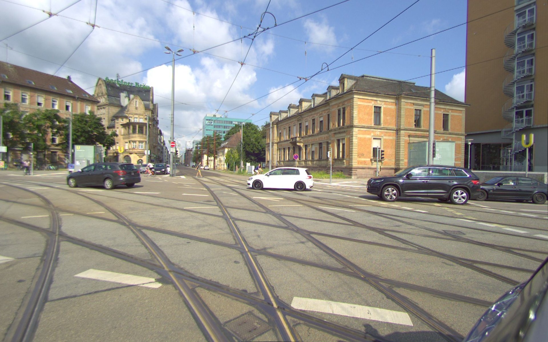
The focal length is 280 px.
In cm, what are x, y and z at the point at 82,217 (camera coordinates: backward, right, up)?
(-760, -504, -128)

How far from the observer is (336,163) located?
39316 mm

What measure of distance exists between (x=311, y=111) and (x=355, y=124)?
543 inches

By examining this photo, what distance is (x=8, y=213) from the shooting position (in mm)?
7930

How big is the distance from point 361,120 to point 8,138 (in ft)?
182

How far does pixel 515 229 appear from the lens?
6917mm

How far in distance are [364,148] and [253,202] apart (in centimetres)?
2842

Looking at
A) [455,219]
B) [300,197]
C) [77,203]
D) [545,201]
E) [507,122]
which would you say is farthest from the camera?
[507,122]

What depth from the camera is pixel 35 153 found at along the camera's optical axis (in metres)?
56.8

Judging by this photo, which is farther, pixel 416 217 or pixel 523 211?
pixel 523 211

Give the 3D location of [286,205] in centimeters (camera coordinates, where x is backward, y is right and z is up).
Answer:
(-1045, 61, -132)

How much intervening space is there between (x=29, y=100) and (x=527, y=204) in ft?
243

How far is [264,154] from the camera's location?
258 feet

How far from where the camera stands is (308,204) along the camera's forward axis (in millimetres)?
10963

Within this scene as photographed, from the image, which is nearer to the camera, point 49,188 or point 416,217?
point 416,217

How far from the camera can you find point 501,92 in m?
45.2

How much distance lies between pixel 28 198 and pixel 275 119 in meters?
54.9

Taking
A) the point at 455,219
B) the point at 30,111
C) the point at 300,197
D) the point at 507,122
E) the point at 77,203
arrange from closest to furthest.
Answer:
the point at 455,219, the point at 77,203, the point at 300,197, the point at 507,122, the point at 30,111

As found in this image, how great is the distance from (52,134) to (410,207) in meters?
64.2

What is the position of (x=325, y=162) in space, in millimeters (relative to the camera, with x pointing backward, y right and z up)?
(-43596, 8467, 731)

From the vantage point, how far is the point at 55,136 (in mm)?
59786

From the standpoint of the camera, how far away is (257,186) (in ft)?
57.2

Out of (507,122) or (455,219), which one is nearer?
(455,219)
